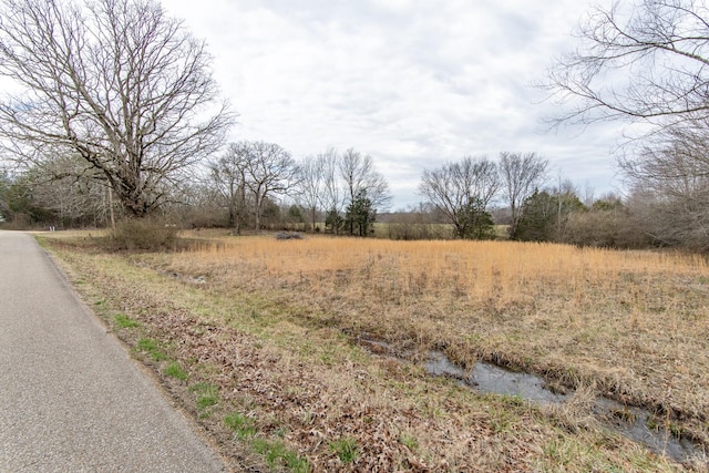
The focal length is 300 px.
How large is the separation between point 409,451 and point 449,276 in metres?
7.99

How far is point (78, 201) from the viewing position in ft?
55.5

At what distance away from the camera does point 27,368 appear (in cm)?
334

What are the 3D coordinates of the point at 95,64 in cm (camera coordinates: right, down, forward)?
(-1319, -875, 1554)

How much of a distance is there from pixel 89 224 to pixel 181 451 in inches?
2193

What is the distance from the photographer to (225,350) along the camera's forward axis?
13.7 ft

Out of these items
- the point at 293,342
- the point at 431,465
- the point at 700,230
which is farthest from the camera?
the point at 700,230

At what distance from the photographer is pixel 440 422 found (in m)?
3.00

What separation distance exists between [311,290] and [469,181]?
33796mm

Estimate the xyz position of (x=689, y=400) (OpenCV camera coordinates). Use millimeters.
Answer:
(4185, 2048, 3807)

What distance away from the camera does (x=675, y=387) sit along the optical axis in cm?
408

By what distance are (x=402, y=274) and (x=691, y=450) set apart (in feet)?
24.2

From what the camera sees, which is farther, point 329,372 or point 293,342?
point 293,342

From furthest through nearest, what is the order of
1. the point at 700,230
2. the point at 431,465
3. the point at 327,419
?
the point at 700,230 > the point at 327,419 > the point at 431,465

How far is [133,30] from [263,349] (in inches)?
773

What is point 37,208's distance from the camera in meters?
42.7

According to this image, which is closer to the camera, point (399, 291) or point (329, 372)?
point (329, 372)

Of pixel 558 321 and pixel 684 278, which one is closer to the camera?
pixel 558 321

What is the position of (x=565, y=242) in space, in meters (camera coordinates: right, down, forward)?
(19.40, 0.51, 28.02)

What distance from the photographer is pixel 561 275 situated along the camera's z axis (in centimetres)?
977

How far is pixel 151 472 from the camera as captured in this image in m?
2.03

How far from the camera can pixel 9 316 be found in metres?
4.95

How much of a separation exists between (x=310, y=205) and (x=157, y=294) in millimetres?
42452
